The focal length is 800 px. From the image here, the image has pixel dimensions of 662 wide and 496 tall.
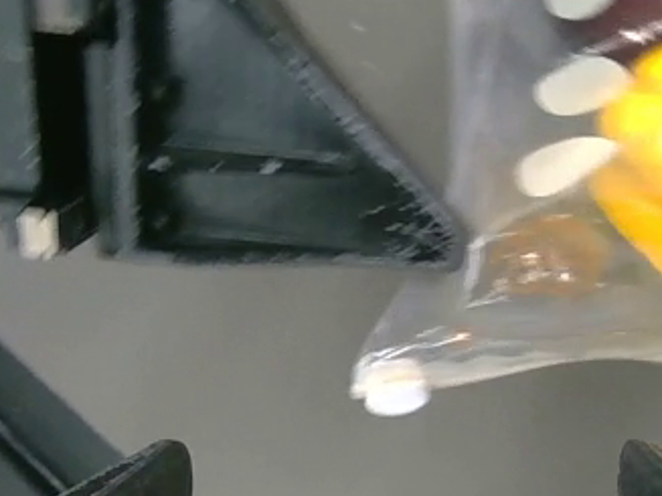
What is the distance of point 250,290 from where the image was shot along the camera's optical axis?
1.210ft

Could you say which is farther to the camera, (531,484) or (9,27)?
(531,484)

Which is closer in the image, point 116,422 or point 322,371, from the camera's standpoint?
point 322,371

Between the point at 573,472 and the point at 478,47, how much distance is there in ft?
0.62

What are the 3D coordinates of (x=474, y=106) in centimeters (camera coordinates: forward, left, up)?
(35.0, -6.3, 6.1)

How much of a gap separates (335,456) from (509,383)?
8.0cm

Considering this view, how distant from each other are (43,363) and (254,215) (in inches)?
9.89

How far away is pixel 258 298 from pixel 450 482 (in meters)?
0.12

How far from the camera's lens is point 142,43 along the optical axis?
0.18m

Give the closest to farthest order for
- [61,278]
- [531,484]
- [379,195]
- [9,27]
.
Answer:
[9,27] < [379,195] < [531,484] < [61,278]

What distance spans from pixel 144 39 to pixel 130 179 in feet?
0.10

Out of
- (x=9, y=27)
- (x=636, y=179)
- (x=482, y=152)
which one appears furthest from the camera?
(x=482, y=152)

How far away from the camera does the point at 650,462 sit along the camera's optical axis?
12.4 cm

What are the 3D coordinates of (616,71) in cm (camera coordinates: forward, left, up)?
(24.6, -8.9, 5.5)

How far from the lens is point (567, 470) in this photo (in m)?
0.29

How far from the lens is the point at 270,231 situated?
0.20 meters

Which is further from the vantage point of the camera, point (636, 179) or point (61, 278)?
point (61, 278)

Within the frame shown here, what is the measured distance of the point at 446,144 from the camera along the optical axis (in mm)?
350

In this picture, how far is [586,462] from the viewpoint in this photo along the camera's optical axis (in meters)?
0.29

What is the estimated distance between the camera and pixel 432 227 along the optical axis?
0.644 feet

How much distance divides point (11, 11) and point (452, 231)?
104 mm

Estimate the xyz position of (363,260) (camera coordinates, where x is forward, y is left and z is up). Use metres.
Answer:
(0.199, -0.008, -0.003)

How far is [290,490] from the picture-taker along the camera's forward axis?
333 mm
